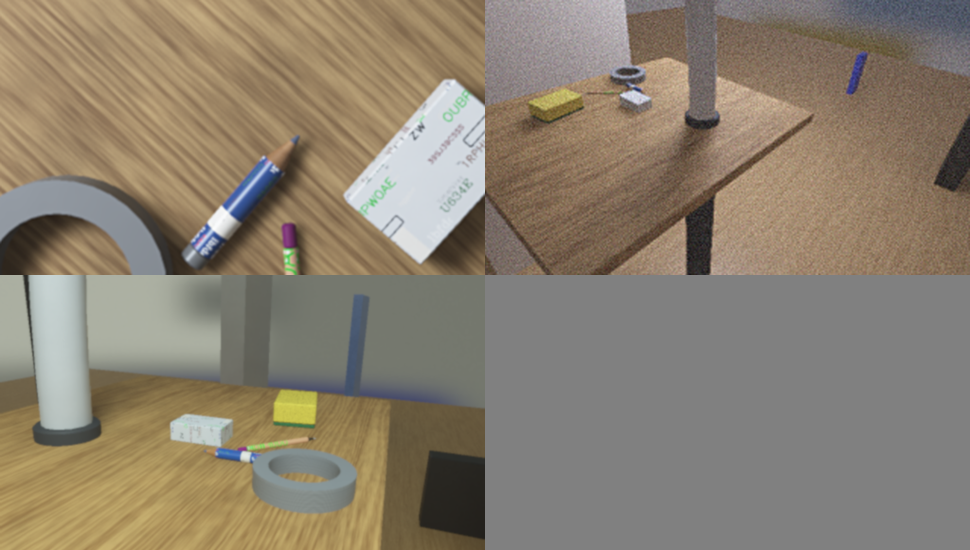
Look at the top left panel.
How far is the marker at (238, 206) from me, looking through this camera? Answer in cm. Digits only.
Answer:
41.5
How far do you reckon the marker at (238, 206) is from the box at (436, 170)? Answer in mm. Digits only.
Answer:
98
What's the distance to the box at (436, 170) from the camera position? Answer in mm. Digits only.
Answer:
396
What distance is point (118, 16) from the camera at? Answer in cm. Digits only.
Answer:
42.5
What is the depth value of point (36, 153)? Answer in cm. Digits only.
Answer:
43.2
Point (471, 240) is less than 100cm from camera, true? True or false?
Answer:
True
